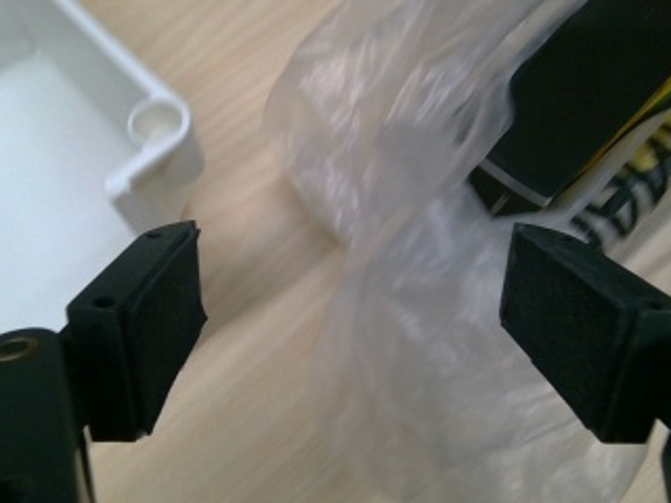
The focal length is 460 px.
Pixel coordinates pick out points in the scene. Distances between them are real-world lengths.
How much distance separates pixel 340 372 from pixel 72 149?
17.0 centimetres

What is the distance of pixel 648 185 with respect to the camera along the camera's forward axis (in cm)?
18.4

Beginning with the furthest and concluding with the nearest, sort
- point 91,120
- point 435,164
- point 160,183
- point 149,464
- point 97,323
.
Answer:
point 91,120
point 435,164
point 149,464
point 160,183
point 97,323

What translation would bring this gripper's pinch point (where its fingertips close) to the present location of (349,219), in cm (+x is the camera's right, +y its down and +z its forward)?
(0.0, -1.7, 9.6)

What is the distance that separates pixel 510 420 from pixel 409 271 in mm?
71

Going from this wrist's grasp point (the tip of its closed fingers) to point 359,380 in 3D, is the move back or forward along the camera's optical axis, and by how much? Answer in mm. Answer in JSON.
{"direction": "forward", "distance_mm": 75}

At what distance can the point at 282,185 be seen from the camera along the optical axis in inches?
8.55

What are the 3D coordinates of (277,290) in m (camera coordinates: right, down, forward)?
(-0.025, 0.017, 0.199)

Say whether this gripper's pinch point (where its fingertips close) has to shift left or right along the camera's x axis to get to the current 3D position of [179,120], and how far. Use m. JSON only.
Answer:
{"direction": "left", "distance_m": 0.054}

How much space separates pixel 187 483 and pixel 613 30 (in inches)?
9.65

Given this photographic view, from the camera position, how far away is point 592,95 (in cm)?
17.8

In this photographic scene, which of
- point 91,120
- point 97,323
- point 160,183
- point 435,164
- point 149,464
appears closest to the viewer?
point 97,323

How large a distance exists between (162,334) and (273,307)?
11.6 centimetres

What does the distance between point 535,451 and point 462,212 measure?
100 millimetres

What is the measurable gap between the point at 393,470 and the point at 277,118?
16.9 cm

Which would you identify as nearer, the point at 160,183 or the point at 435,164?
the point at 160,183

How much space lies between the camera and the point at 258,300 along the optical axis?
19.8cm

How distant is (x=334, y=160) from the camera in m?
0.22

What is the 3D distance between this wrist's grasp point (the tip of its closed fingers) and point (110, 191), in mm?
74

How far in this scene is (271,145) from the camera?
22.4 centimetres

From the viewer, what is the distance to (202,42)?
0.810ft

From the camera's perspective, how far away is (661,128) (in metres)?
0.18

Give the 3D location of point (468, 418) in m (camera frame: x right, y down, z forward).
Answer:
(0.053, 0.066, 0.181)

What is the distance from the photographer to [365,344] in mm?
192

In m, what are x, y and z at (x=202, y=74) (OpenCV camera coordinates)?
(-0.071, -0.094, 0.239)

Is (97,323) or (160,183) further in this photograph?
(160,183)
